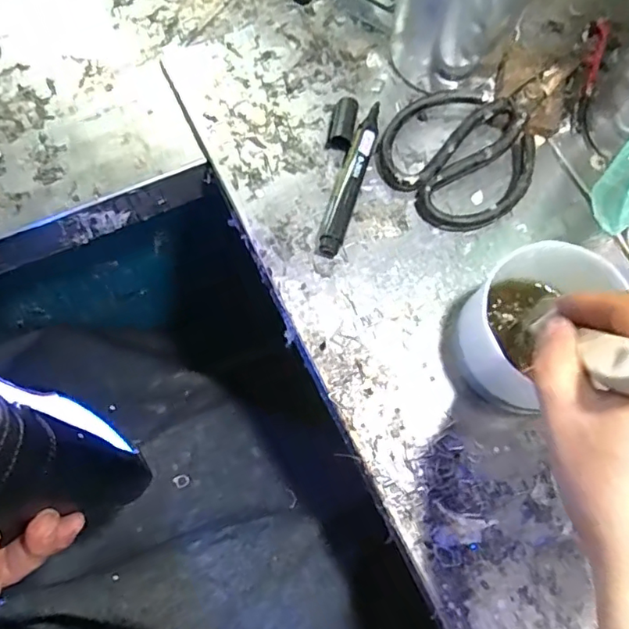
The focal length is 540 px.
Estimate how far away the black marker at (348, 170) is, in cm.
38.8
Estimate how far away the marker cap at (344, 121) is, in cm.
39.9
